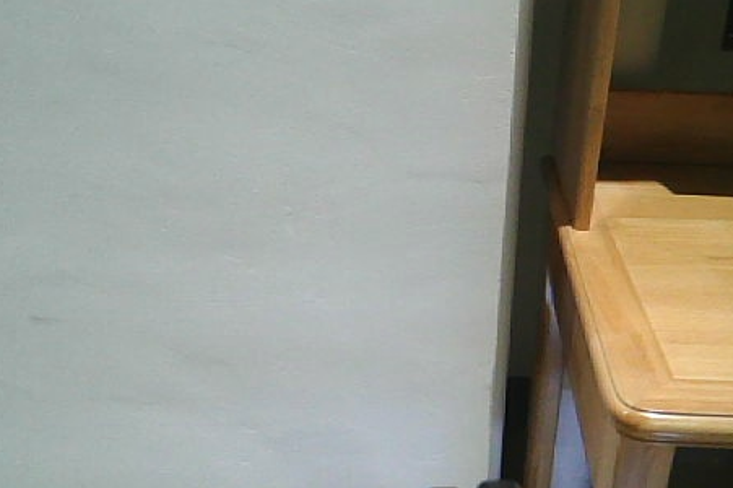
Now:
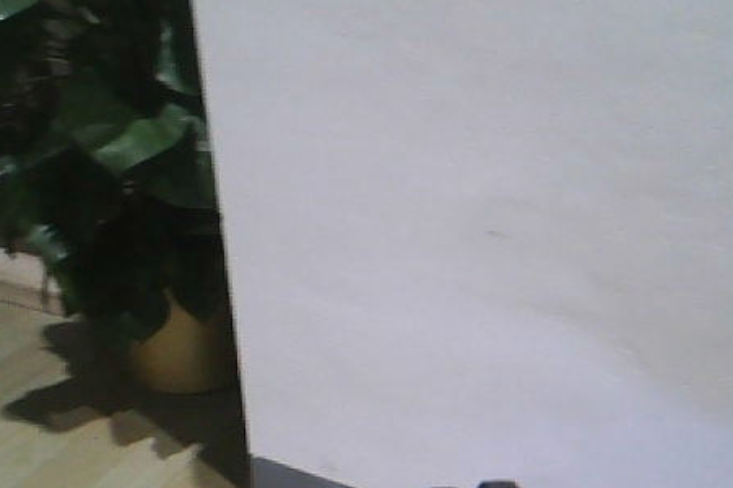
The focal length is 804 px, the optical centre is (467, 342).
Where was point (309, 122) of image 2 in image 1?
out of view
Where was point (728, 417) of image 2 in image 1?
[379, 480]
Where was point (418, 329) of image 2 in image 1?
out of view
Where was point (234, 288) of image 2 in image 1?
out of view
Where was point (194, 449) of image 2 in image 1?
out of view
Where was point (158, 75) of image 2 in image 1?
out of view
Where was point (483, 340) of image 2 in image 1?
[62, 452]
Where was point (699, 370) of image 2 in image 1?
[335, 437]
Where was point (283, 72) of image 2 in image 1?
out of view
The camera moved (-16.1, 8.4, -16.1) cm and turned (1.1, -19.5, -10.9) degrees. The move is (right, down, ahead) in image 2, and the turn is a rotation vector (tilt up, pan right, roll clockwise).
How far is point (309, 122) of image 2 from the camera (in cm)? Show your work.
Match in image 1: out of view, so can't triangulate
Depth by eye ≈ 108.7 cm
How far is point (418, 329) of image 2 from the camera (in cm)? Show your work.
Match in image 1: out of view, so can't triangulate
Depth by eye ≈ 118.1 cm
